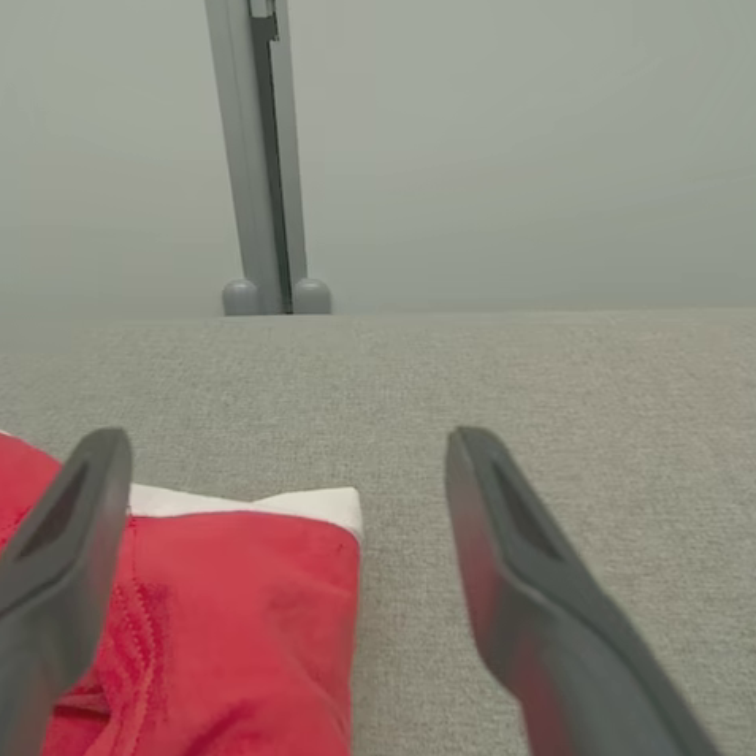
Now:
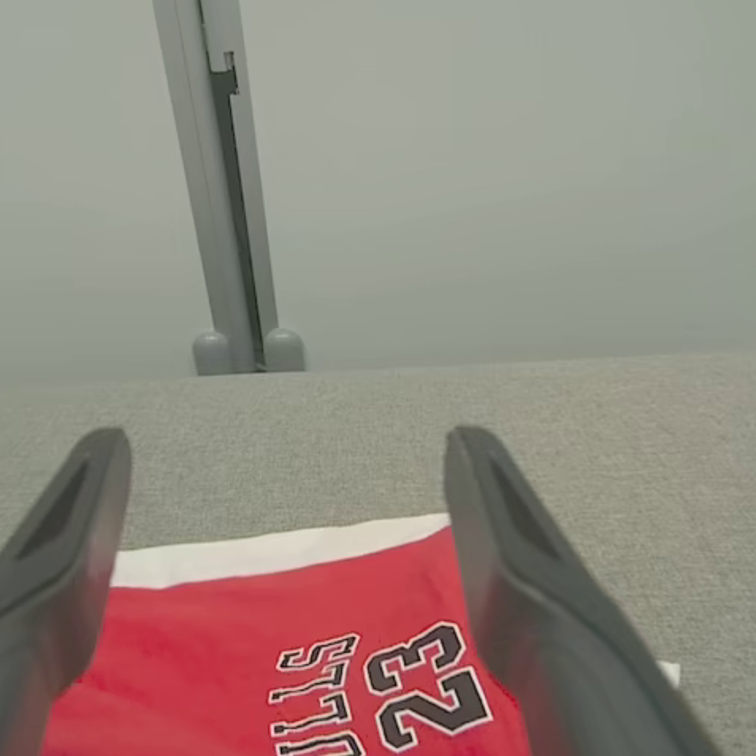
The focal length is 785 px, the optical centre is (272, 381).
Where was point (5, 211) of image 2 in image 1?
[42, 152]
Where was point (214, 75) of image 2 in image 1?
[255, 21]
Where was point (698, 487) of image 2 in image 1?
[722, 427]
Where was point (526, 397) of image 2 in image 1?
[558, 341]
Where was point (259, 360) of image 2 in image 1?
[287, 304]
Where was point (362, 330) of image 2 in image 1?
[389, 282]
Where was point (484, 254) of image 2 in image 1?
[514, 209]
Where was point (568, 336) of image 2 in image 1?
[593, 294]
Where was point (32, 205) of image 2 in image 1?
[69, 146]
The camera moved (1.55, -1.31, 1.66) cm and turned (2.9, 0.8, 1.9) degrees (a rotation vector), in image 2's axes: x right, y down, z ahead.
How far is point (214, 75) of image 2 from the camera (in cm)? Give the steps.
In image 1: (255, 21)
Lens distortion: small
Without the rotation = (255, 21) rotated by (-2.9, -0.8, -1.9) degrees = (233, 69)
Shift in x = 233 − 214 = 19 px
Pixels from centre = 233 − 272 = -39 px
Depth = (focal length × move right − pixels from centre × move ahead) ÷ shift = (785 × 1.55 − (-39) × 1.66) ÷ 19 = (1216.75 − (-64.74)) ÷ 19 = 1281.49 ÷ 19 = 67.4 cm
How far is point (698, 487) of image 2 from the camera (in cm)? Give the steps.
In image 1: (722, 427)
Lens distortion: small
Without the rotation = (722, 427) rotated by (-2.9, -0.8, -1.9) degrees = (711, 452)
Shift in y = 452 − 487 = -35 px
Pixels from centre = 452 − 381 = 71 px
Depth = (focal length × move down − pixels from centre × move ahead) ÷ shift = (785 × (-1.31) − 71 × 1.66) ÷ (-35) = (-1028.35 − 117.86) ÷ (-35) = -1146.21 ÷ (-35) = 32.7 cm
